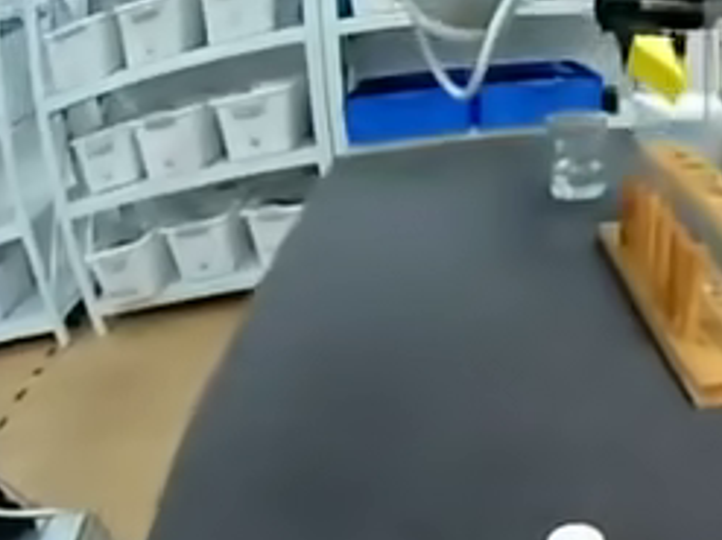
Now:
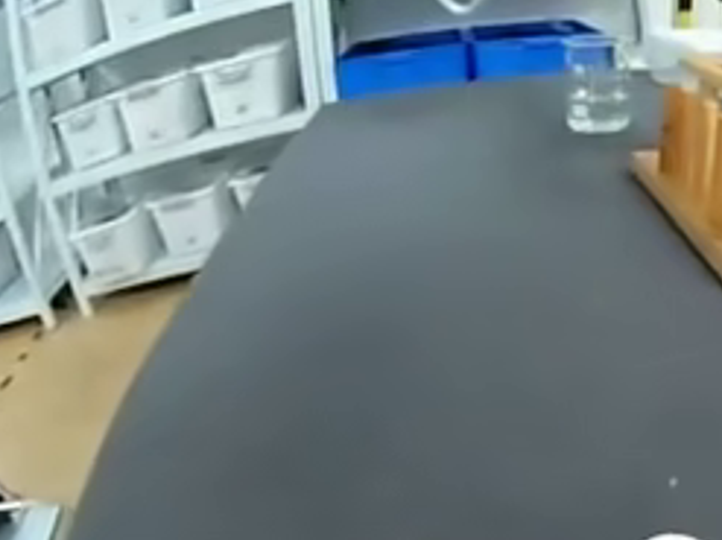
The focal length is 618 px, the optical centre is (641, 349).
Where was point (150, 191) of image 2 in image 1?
[165, 217]
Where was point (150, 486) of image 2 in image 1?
[216, 490]
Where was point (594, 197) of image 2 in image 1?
[566, 263]
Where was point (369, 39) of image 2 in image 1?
[378, 76]
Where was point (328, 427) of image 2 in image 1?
[353, 450]
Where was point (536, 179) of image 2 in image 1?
[519, 247]
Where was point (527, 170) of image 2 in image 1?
[512, 238]
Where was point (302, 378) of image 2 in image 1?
[331, 413]
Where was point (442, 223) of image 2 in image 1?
[440, 287]
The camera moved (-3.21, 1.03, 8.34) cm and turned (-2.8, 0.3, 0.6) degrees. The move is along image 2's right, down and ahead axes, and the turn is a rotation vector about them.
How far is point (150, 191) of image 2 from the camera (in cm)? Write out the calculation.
In image 1: (165, 217)
Lens distortion: too large to triangulate
Depth by eye ~ 174.5 cm
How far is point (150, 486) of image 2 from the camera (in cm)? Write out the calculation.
In image 1: (216, 490)
Lens distortion: too large to triangulate
Depth by eye ~ 17.7 cm
